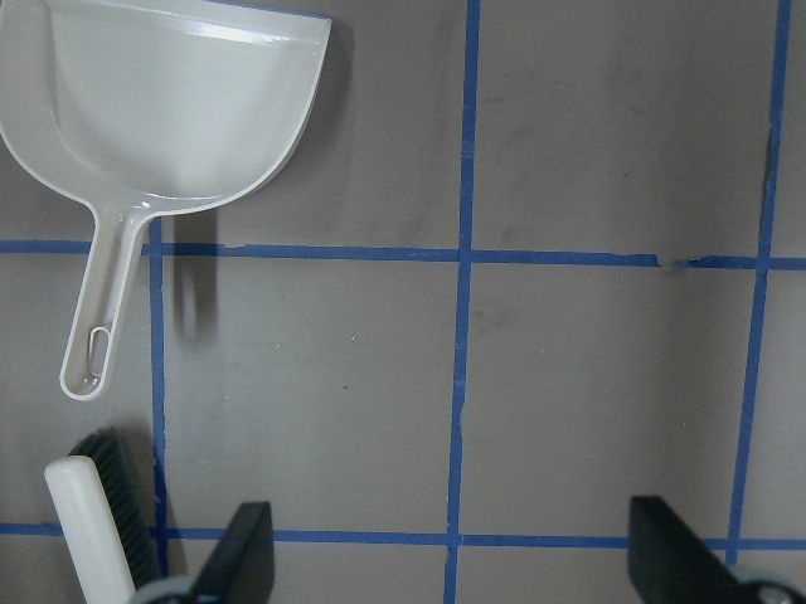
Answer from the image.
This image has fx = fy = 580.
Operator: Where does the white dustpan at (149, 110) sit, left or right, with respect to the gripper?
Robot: For the white dustpan at (149, 110), it's left.
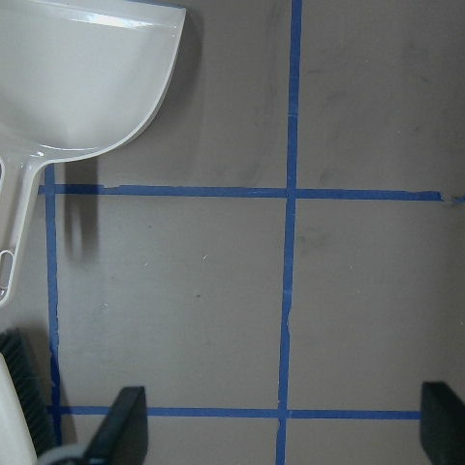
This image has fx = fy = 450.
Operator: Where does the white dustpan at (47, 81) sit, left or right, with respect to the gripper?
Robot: For the white dustpan at (47, 81), it's left.
